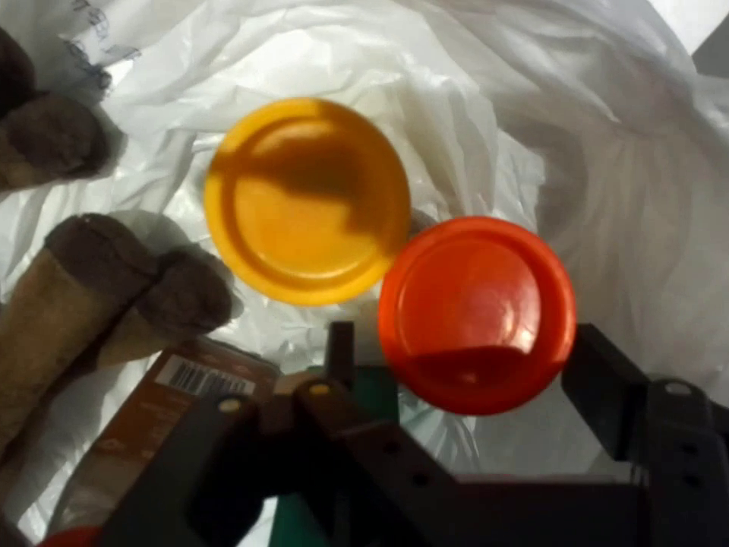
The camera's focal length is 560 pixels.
Input: The point at (618, 215) is how far from the camera in cm? A rough figure will do. Digits only.
Output: 17
Input: The red-lidded cup at (475, 304) is how far from the camera in cm? A rough figure will do. Digits only.
Output: 15
Input: The point at (164, 405) is how far from the camera in cm? A rough figure will do. Digits only.
Output: 16
Input: The point at (506, 211) is how far from the camera in cm? A rough figure will do. Digits only.
Output: 18
